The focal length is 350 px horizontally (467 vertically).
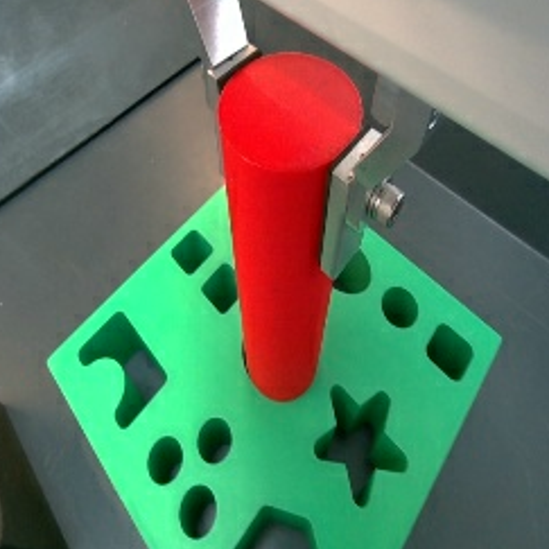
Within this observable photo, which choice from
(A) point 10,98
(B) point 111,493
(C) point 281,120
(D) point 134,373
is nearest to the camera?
(C) point 281,120

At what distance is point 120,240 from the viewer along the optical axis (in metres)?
0.348

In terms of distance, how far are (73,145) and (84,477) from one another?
28.5 cm

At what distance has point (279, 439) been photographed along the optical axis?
0.714 ft

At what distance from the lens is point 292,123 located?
0.374 ft

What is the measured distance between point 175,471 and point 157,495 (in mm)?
45

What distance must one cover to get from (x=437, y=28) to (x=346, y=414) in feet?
0.687

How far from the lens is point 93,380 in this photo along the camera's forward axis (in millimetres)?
236

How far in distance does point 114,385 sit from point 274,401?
108mm

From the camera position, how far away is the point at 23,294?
0.322 m

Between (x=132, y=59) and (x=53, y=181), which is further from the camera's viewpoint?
(x=132, y=59)

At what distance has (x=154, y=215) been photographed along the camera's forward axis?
1.183 ft

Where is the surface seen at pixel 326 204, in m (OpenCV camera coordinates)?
(0.017, -0.018, 0.119)

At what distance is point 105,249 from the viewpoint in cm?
34.3

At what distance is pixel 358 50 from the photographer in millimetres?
80

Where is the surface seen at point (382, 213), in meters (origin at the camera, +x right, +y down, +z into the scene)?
(0.034, -0.014, 0.110)

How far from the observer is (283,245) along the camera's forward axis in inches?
4.97

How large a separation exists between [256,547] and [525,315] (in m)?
0.266

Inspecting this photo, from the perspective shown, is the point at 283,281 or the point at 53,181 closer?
the point at 283,281

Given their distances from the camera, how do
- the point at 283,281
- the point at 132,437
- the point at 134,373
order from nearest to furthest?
the point at 283,281 < the point at 132,437 < the point at 134,373

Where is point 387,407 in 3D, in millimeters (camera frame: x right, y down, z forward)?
(74, 66, 231)

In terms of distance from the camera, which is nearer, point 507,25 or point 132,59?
point 507,25

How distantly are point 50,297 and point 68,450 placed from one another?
11.5 centimetres
